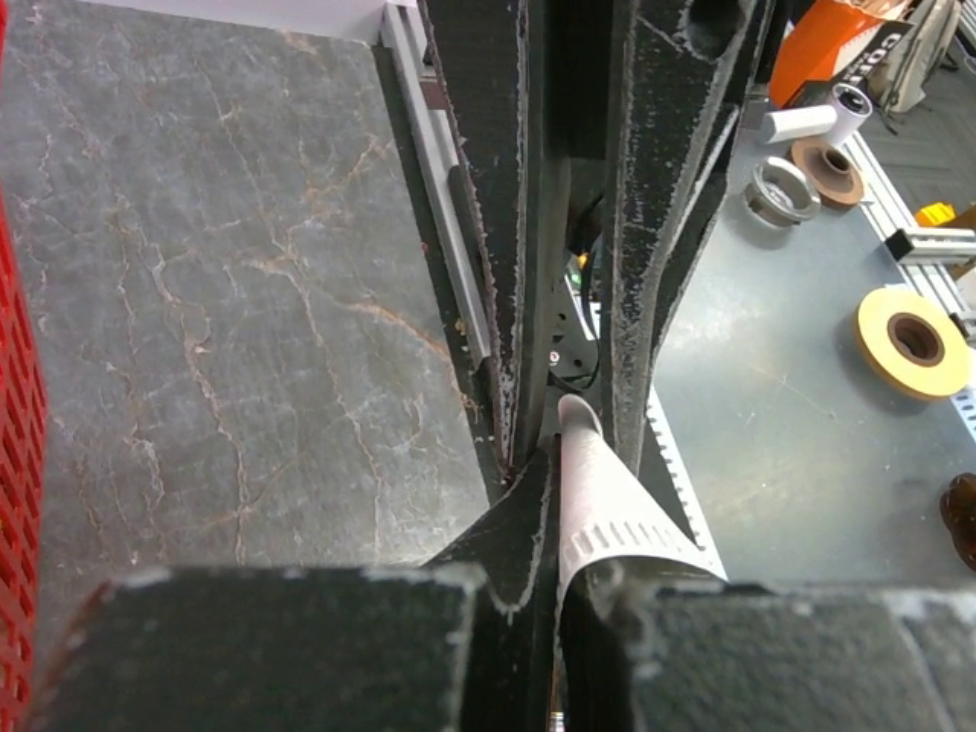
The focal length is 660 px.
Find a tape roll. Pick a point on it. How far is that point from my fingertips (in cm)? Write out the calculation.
Where the fingertips would meet: pixel (565, 450), depth: about 14.9 cm
Tape roll: pixel (911, 339), depth: about 63.8 cm
Ahead = object depth - fingertip depth = 63.8 - 14.9 = 48.9 cm
Right of the fingertips: about 33.1 cm
Down from the fingertips: about -4.6 cm
Distance = sqrt(ahead^2 + right^2 + down^2) = sqrt(48.9^2 + 33.1^2 + (-4.6)^2) = 59.2 cm
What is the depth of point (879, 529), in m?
0.52
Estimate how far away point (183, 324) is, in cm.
39.2
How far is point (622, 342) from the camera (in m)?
0.11
